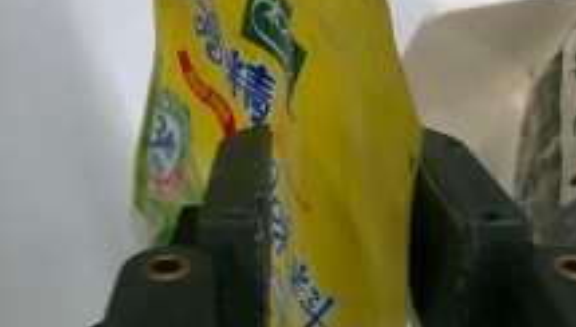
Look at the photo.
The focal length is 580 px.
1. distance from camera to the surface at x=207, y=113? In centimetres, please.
around 16.7 cm
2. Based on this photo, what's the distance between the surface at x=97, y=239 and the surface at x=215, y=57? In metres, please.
around 0.153 m
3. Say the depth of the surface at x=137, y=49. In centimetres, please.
around 33.0 cm
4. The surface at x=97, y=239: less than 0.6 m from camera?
yes
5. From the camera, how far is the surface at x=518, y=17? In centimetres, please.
around 29.1 cm
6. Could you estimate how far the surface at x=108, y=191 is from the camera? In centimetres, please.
around 28.5 cm
